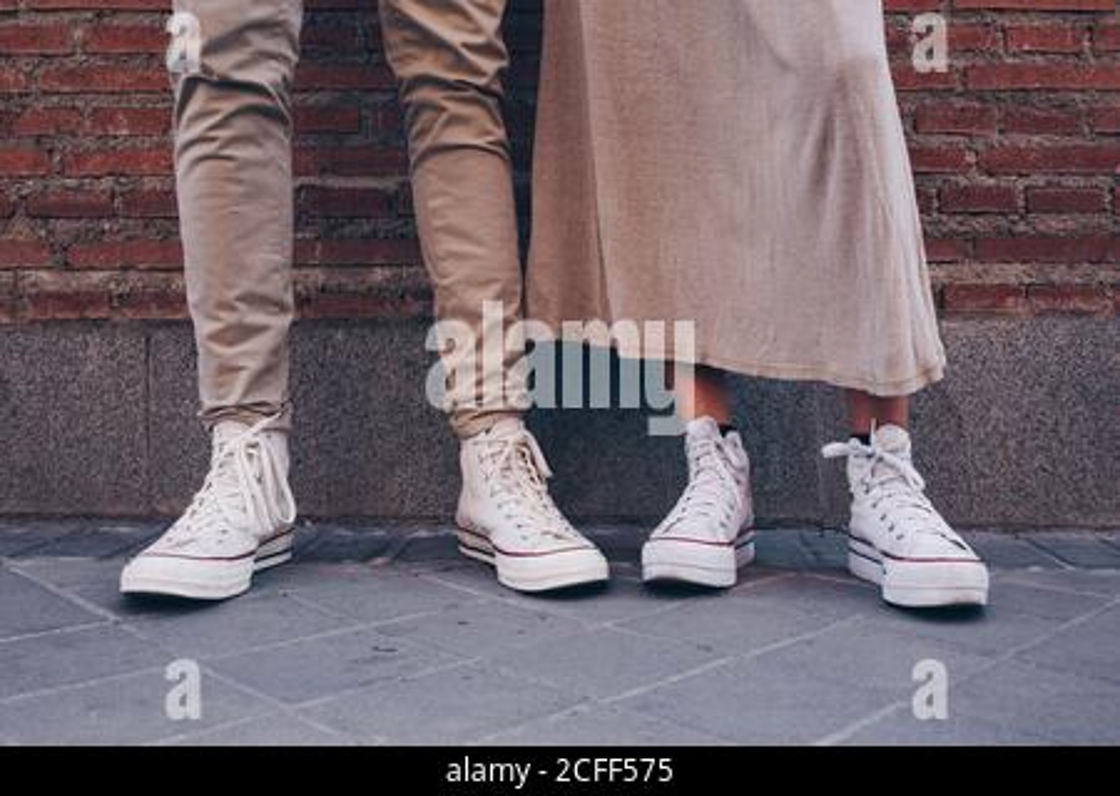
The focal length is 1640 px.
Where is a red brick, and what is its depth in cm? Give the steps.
Position in the image: (125, 254)
Edges: (68, 257), (180, 254)
Span in pixels = sqrt((180 - 68)**2 + (257 - 254)**2) = 112 px
True span ~ 14.4 cm
Distance = focal length * true span / span in pixels = 1640 * 14.4 / 112 = 210.9 cm
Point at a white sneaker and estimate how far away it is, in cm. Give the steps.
Position in the image: (904, 528)
Edges: (852, 441), (947, 603)
Span in pixels = sqrt((947 - 852)**2 + (603 - 441)**2) = 188 px
True span ~ 19.3 cm
Distance = focal length * true span / span in pixels = 1640 * 19.3 / 188 = 168.4 cm
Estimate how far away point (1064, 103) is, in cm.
207.4
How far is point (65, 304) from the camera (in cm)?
211.1
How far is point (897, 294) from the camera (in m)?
1.677
